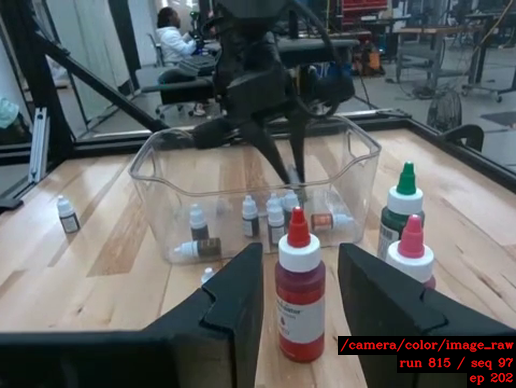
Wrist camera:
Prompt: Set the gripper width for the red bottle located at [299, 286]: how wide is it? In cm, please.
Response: 3.3 centimetres.

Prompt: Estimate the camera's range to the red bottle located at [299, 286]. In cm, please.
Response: 22.5 centimetres.

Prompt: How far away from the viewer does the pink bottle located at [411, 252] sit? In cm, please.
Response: 20.7 centimetres.

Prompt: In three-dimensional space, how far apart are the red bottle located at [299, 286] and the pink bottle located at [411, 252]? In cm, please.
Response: 7.2 centimetres.

